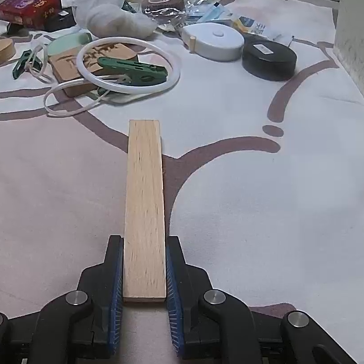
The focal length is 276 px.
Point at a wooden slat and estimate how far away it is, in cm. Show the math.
Position in the image: (144, 208)
Edges: (124, 212), (164, 212)
Apparent span = 164 − 124 = 40 px
Actual span ≈ 1.7 cm
Distance = focal length × actual span ÷ apparent span = 276 × 1.7 ÷ 40 = 11.7 cm
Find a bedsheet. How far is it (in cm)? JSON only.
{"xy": [275, 181], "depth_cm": 12.9}
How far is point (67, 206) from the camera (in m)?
0.129
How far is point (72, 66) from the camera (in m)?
0.209
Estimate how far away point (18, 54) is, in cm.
28.5
